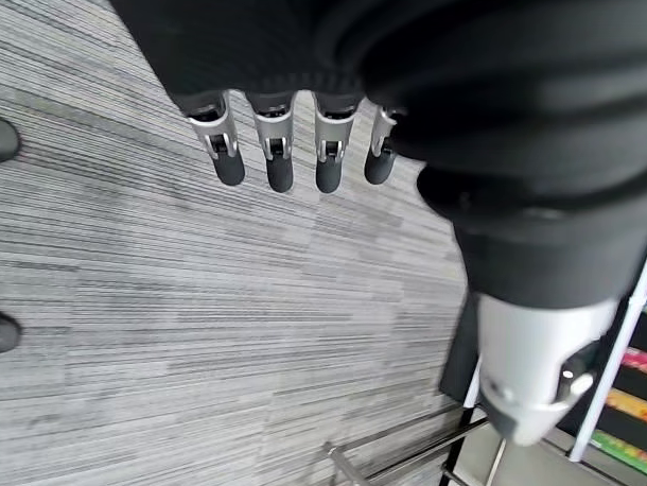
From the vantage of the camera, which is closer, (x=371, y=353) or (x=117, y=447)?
(x=117, y=447)

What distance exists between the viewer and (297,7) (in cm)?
6.0

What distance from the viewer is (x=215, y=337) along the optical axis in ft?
2.353

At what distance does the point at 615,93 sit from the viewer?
4.4 cm

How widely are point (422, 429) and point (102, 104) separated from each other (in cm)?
163.9

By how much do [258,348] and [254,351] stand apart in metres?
0.012

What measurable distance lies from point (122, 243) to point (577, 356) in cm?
63.9

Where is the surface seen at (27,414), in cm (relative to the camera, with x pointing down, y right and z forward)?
(28.4, -49.2, 53.4)

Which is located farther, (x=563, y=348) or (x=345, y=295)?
(x=345, y=295)

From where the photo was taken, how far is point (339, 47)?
0.064 m

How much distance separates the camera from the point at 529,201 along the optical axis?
2.09 inches

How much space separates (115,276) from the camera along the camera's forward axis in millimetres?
572

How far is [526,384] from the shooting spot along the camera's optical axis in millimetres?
65

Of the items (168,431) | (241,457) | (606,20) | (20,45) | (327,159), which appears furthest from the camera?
(241,457)

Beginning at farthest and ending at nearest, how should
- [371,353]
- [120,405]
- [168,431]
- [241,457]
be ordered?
[371,353] > [241,457] > [168,431] > [120,405]

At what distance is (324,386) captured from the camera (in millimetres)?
977

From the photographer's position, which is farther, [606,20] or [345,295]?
[345,295]

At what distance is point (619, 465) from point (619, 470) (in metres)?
0.020

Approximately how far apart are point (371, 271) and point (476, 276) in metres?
0.920

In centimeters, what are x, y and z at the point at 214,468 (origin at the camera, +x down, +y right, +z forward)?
(56.5, -27.3, 80.2)

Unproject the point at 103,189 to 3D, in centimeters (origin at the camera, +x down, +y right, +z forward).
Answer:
(-8.3, -34.7, 53.3)

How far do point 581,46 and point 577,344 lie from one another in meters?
0.049

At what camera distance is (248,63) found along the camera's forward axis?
7.5 cm
